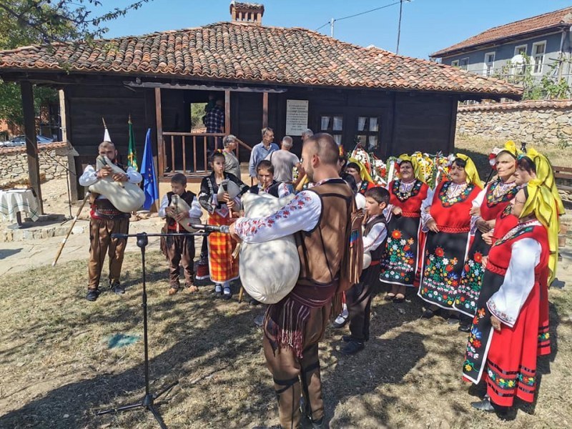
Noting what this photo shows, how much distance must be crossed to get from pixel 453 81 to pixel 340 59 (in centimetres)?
328

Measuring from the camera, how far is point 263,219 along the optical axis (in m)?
2.21

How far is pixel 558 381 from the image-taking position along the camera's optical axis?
3.55m

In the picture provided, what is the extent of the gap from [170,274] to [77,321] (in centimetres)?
121

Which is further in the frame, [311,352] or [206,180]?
[206,180]

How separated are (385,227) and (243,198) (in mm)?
1973

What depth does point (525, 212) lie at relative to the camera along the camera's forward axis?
2840 millimetres

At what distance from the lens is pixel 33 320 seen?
14.6ft

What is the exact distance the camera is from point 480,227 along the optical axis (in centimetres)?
402

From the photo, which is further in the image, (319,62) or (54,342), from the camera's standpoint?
(319,62)

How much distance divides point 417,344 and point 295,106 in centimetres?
853

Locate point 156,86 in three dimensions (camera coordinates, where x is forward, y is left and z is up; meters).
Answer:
(9.55, 3.03, 3.00)

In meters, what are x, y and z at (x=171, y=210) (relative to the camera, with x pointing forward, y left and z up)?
(4.93, 1.38, 0.05)

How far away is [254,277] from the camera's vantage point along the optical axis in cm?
223

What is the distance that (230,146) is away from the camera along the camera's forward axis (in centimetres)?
618

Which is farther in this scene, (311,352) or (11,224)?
(11,224)

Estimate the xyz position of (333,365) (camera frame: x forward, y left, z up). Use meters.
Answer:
(3.74, -0.44, -1.38)

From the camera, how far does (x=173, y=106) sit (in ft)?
39.0

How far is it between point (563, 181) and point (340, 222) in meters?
12.2

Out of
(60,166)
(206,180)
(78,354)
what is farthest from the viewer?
(60,166)

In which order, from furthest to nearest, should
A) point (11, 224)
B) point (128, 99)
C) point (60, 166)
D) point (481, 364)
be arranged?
point (60, 166), point (128, 99), point (11, 224), point (481, 364)

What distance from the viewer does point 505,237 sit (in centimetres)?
304

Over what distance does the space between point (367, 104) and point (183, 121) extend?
18.0ft
